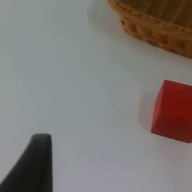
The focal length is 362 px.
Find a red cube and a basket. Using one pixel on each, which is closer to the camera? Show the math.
Red cube: pixel (177, 109), depth ≈ 41.1 cm
Basket: pixel (178, 31), depth ≈ 46.5 cm
Depths: 41.1 < 46.5
Answer: red cube
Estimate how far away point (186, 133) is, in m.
0.423
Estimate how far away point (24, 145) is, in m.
0.432
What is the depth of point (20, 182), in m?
0.086
